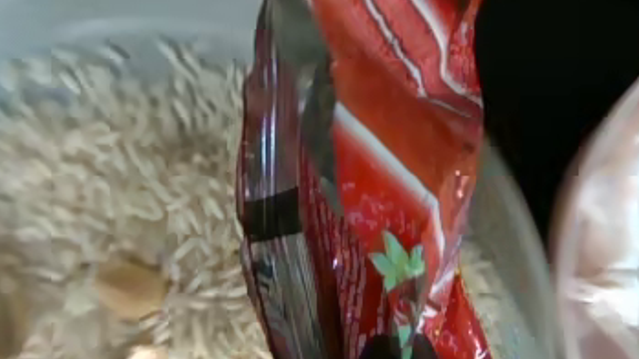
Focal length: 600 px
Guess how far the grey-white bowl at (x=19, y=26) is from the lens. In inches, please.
5.4
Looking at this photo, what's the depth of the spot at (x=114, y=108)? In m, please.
0.144
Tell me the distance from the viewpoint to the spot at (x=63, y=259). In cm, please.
13.9
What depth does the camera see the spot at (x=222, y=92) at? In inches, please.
5.7
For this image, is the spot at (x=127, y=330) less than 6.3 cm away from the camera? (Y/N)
N
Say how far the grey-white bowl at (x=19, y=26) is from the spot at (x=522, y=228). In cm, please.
12.4
